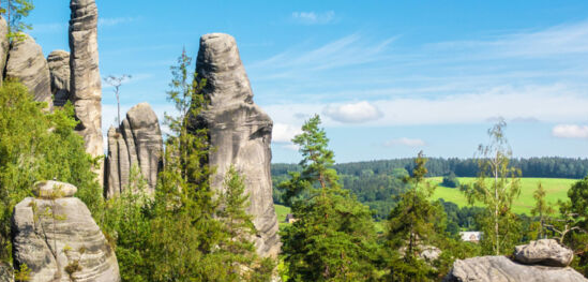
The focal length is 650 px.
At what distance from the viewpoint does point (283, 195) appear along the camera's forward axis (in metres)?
34.8

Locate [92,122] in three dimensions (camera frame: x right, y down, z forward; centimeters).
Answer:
(-1519, -138, 4731)

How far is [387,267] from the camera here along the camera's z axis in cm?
2680

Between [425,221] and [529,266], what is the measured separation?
10721 millimetres

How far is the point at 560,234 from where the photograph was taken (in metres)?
27.4

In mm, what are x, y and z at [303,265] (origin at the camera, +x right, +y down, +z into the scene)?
(341, 5195, 27132)

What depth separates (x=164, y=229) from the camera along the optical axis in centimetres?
2448

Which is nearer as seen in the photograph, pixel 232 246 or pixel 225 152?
pixel 232 246

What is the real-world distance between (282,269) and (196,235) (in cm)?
1287

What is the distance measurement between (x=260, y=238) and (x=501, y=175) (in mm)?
18503

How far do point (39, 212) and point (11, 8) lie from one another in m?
21.6

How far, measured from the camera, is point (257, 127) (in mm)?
42031

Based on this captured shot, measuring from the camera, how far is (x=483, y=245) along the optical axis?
30237 mm

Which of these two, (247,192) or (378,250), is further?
(247,192)

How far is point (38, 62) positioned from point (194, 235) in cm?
1493

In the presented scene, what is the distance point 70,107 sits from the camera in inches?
1319

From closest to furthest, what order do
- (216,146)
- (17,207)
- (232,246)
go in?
(17,207)
(232,246)
(216,146)

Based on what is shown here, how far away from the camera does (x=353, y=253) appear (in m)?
23.8

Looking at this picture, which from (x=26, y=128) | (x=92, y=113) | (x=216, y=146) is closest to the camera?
(x=26, y=128)

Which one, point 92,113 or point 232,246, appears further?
point 92,113

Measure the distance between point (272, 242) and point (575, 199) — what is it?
58.3ft

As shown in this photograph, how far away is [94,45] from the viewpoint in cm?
4795

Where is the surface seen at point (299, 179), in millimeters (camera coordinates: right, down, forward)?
(189, 1990, 33301)
